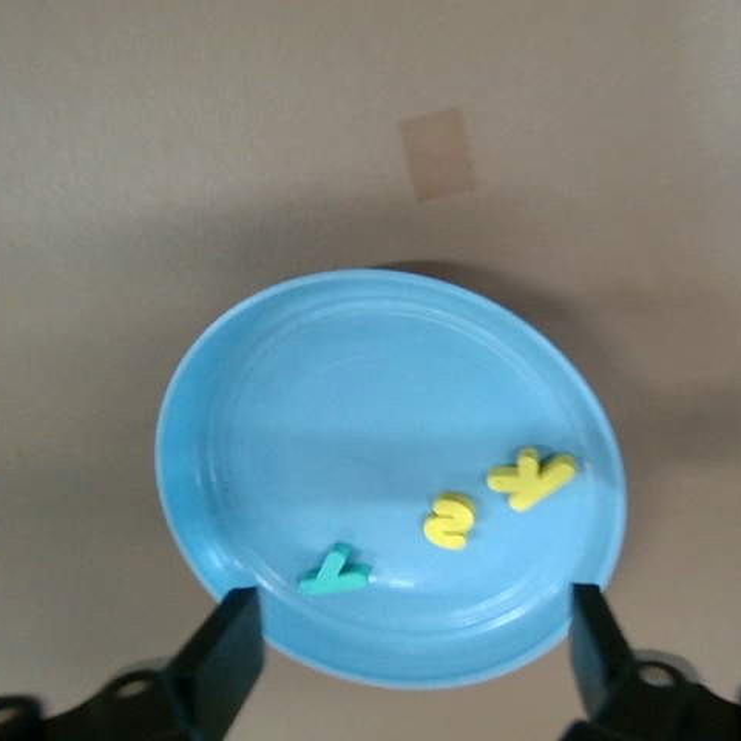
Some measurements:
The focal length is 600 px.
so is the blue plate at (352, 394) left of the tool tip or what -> yes
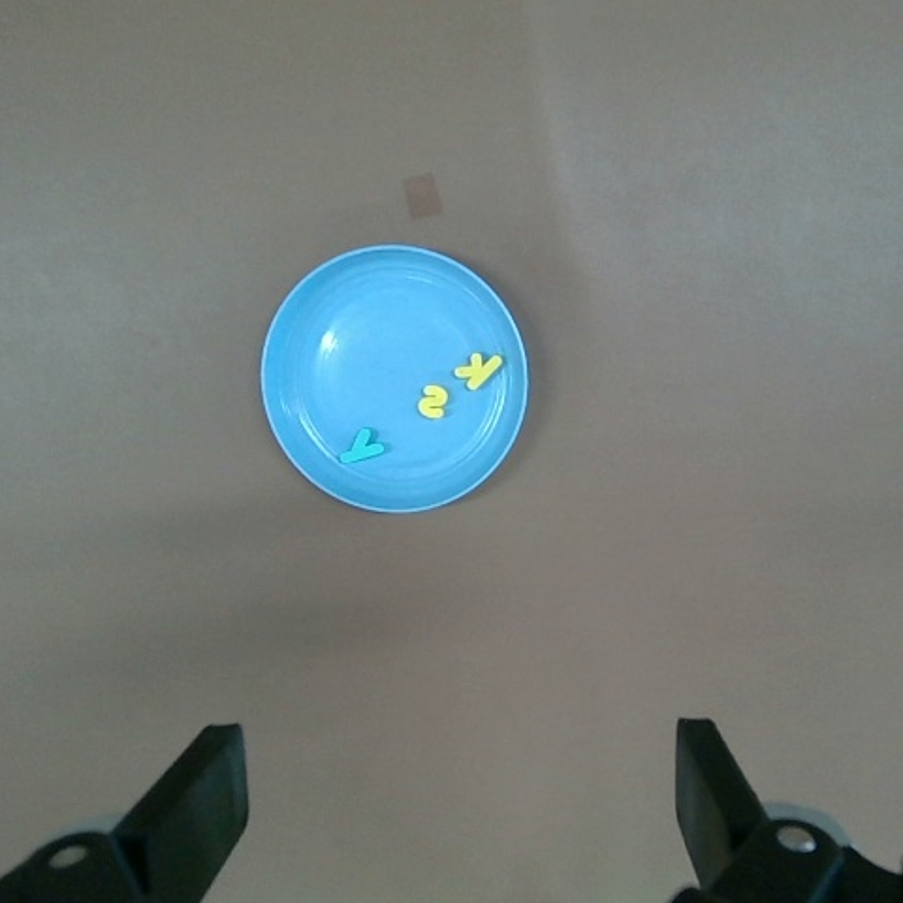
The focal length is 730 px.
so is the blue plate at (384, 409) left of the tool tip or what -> yes
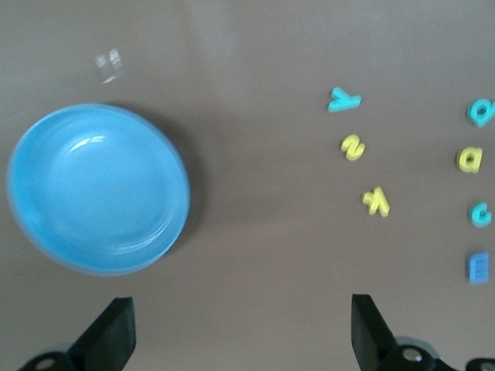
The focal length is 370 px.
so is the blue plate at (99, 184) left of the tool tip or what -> yes
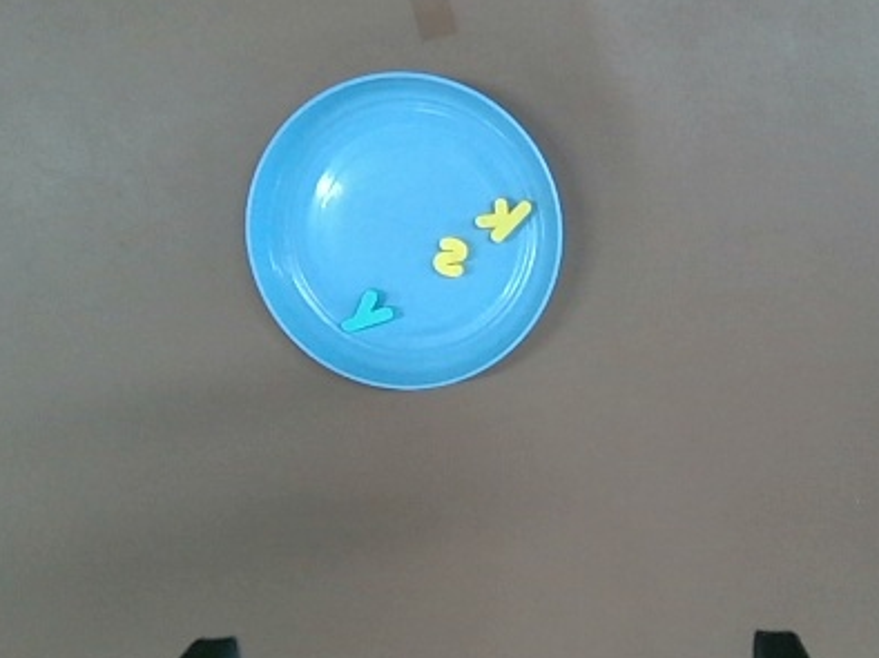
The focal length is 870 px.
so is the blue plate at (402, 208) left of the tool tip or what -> yes
